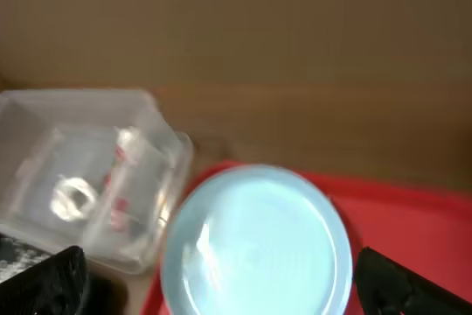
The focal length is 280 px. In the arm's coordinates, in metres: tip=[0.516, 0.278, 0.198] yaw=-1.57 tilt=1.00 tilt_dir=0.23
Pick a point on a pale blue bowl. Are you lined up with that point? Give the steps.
Pale blue bowl: at (259, 261)
Going straight down, the gripper lands at: (294, 301)
Offset right in the picture ≈ -0.030 m
Offset up in the picture ≈ 0.036 m
Picture right, in the arm's axes = (cos(yaw), sin(yaw)) = (cos(-1.57), sin(-1.57)) = (0.001, -1.000)
Picture up, in the arm's axes = (-sin(yaw), cos(yaw)) = (1.000, 0.001)
Move = offset right × picture right + offset up × picture up = -0.030 × (0.001, -1.000) + 0.036 × (1.000, 0.001) = (0.036, 0.030) m
New position = tip + move = (0.516, 0.278) + (0.036, 0.030) = (0.552, 0.308) m
Distance to move = √(0.036² + 0.030²) = 0.047 m
Lined up (within 0.02 m)? 0.047 ≥ 0.02, so no
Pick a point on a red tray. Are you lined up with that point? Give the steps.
Red tray: at (433, 228)
Going straight down, the gripper lands at: (294, 301)
Offset right in the picture ≈ 0.125 m
Offset up in the picture ≈ 0.053 m
Picture right, in the arm's axes = (cos(yaw), sin(yaw)) = (cos(-1.57), sin(-1.57)) = (0.001, -1.000)
Picture up, in the arm's axes = (-sin(yaw), cos(yaw)) = (1.000, 0.001)
Move = offset right × picture right + offset up × picture up = 0.125 × (0.001, -1.000) + 0.053 × (1.000, 0.001) = (0.053, -0.125) m
New position = tip + move = (0.516, 0.278) + (0.053, -0.125) = (0.569, 0.153) m
Distance to move = √(0.053² + (-0.125)²) = 0.136 m
Lined up (within 0.02 m)? 0.136 ≥ 0.02, so no
